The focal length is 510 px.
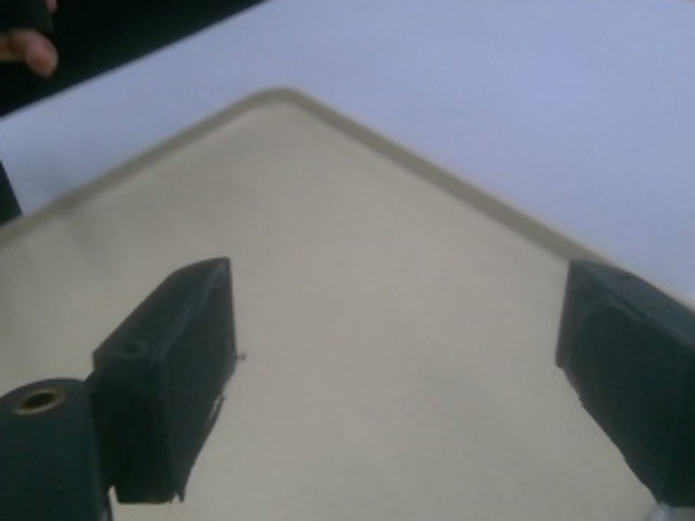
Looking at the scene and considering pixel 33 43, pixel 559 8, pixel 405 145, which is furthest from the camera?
pixel 559 8

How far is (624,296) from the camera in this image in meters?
0.082

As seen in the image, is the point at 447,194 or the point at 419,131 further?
the point at 419,131

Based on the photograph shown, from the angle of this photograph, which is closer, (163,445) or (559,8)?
(163,445)

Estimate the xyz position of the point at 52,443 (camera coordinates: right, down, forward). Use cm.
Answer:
(-3.3, 2.1, 5.7)

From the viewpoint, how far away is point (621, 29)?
38.8cm

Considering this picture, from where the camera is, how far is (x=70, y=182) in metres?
0.381

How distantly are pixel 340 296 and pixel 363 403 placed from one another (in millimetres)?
60

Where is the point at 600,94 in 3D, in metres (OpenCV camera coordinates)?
(0.171, -0.113, 0.338)

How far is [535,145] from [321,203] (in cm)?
13.9

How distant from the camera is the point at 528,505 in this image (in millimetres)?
181

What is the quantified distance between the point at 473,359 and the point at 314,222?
125mm

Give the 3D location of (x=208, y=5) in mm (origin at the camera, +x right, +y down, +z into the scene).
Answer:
(-223, -406, 799)

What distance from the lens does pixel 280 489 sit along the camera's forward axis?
20.1cm

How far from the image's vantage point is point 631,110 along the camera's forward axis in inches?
12.66

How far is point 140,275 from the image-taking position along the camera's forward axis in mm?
295

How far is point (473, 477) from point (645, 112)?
0.260m

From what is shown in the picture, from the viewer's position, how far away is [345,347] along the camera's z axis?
23.8cm

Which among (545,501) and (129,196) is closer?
(545,501)

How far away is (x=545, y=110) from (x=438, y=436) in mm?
239

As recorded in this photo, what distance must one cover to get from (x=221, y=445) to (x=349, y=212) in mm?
146

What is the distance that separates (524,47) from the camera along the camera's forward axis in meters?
0.395

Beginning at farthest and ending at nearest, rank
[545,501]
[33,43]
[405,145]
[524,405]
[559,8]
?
[559,8], [405,145], [33,43], [524,405], [545,501]
